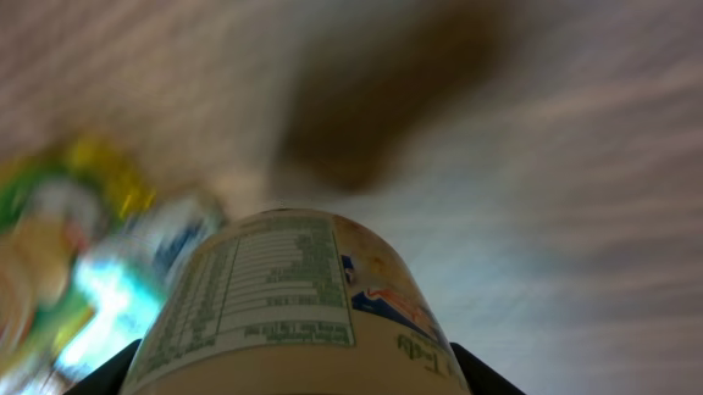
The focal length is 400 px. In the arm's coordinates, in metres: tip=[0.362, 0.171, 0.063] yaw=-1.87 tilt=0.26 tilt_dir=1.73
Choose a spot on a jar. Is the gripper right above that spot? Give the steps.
Jar: at (289, 318)
Where the gripper would land: (352, 218)
Offset right in the picture ≈ 0.001 m
Offset up in the picture ≈ 0.031 m (as if seen from straight overhead; perspective puts the point's pixel below the landing spot)
Picture right, in the arm's axes = (cos(yaw), sin(yaw)) = (cos(-1.87), sin(-1.87)) = (-0.295, -0.956)
Picture up, in the arm's axes = (-sin(yaw), cos(yaw)) = (0.956, -0.295)
Move = offset right · picture right + offset up · picture up = 0.001 · (-0.295, -0.956) + 0.031 · (0.956, -0.295) = (0.029, -0.010) m
Target = tip + move = (0.362, 0.171) + (0.029, -0.010) = (0.391, 0.161) m
Distance to move = √(0.029² + (-0.010)²) = 0.031 m
Lined up (within 0.02 m)? 0.031 ≥ 0.02, so no
